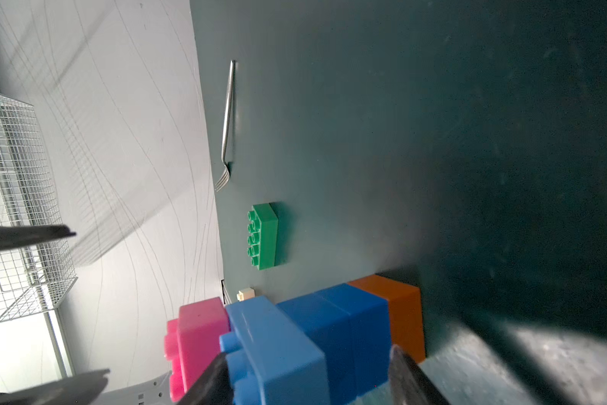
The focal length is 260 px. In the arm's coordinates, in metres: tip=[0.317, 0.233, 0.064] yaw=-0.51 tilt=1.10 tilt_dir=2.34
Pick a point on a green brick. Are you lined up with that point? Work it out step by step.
Green brick: pixel (262, 218)
Going straight down, the gripper lands at: (328, 359)
Gap right in the image ≈ -0.175 m
Gap up in the image ≈ 0.019 m
Image right, in the arm's axes = (cos(yaw), sin(yaw)) = (cos(-0.51), sin(-0.51)) = (0.873, -0.488)
Image up, in the arm's axes = (-sin(yaw), cos(yaw)) = (0.488, 0.873)
Move = gap right · image right + gap up · image up = -0.175 · (0.873, -0.488) + 0.019 · (0.488, 0.873) = (-0.144, 0.102) m
Goal = tip + move = (0.317, 0.233) + (-0.144, 0.102) = (0.173, 0.335) m
Distance to move = √((-0.144)² + 0.102²) = 0.176 m
Lined up (within 0.02 m)? 0.176 ≥ 0.02, so no
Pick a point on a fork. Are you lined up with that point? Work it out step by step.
Fork: pixel (229, 92)
Going straight down, the gripper lands at: (328, 359)
Gap right in the image ≈ -0.337 m
Gap up in the image ≈ 0.166 m
Image right, in the arm's axes = (cos(yaw), sin(yaw)) = (cos(-0.51), sin(-0.51)) = (0.873, -0.488)
Image up, in the arm's axes = (-sin(yaw), cos(yaw)) = (0.488, 0.873)
Move = gap right · image right + gap up · image up = -0.337 · (0.873, -0.488) + 0.166 · (0.488, 0.873) = (-0.213, 0.309) m
Goal = tip + move = (0.317, 0.233) + (-0.213, 0.309) = (0.104, 0.542) m
Distance to move = √((-0.213)² + 0.309²) = 0.375 m
Lined up (within 0.02 m)? 0.375 ≥ 0.02, so no
